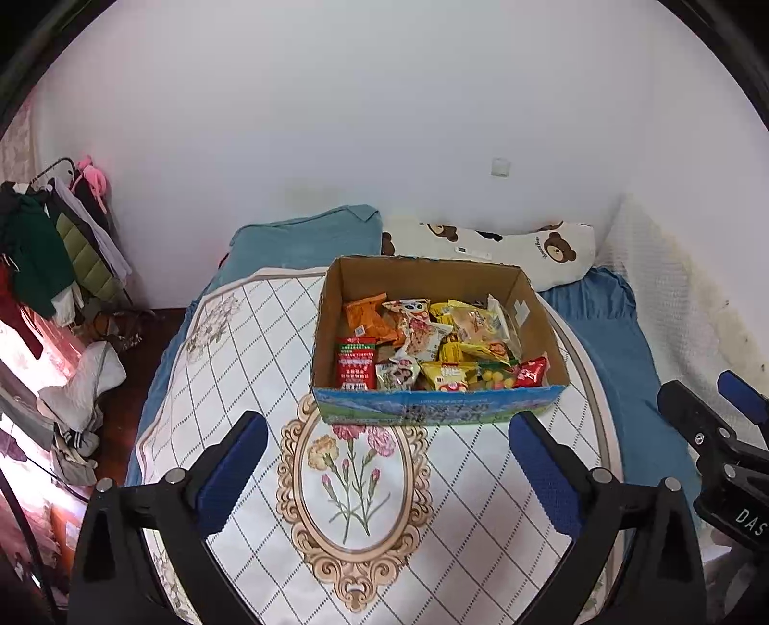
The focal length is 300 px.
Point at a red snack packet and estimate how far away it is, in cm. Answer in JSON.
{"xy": [356, 355], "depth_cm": 44.8}
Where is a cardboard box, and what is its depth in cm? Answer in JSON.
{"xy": [353, 279], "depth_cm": 50.6}
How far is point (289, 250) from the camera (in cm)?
118.0
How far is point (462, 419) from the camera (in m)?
0.386
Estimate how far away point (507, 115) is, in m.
0.889
